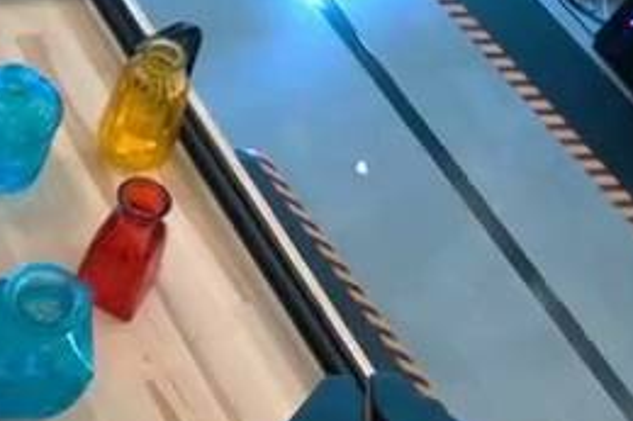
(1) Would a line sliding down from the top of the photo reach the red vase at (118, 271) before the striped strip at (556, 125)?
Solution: No.
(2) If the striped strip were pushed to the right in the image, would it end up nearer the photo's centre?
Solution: No.
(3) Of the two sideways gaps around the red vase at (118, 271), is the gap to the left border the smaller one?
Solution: Yes.
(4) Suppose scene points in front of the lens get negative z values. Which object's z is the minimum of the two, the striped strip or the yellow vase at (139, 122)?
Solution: The striped strip.
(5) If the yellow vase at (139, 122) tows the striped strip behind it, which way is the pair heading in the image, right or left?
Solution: Left.
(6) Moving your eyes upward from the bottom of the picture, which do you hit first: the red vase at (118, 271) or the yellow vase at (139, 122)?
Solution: The red vase.
